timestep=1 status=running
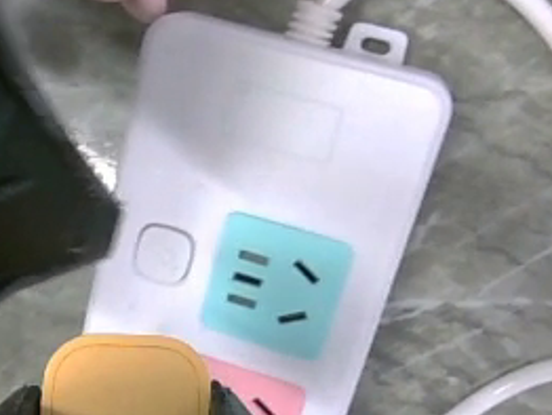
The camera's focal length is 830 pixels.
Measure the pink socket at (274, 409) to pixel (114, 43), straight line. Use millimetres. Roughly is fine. 116mm
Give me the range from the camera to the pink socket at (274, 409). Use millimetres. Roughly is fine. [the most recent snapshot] 229mm
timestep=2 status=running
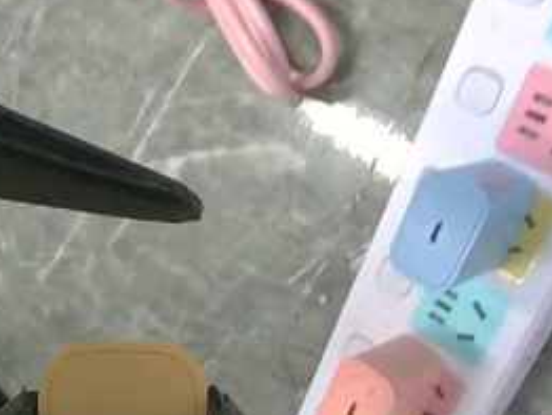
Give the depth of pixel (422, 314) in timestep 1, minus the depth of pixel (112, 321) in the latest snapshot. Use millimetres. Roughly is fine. -286mm
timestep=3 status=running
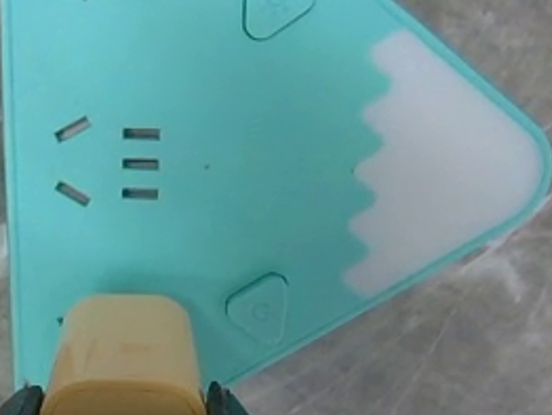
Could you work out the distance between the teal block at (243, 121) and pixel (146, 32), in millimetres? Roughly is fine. 25mm
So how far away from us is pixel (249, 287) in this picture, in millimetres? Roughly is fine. 177mm
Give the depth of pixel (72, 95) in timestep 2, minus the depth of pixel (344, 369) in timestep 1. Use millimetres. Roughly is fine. 306mm
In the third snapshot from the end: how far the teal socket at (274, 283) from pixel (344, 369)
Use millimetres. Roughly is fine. 30mm
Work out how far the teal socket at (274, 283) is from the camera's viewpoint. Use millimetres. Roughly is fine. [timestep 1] 222mm
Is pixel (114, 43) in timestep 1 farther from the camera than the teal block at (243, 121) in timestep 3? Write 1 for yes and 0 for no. 1
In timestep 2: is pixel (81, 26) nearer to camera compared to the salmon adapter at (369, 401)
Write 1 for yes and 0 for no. 0
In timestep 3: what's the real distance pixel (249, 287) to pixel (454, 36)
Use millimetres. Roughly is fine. 94mm
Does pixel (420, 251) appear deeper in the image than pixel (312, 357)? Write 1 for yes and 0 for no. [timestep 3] 0
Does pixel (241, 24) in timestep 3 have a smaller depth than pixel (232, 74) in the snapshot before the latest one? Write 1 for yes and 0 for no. 1
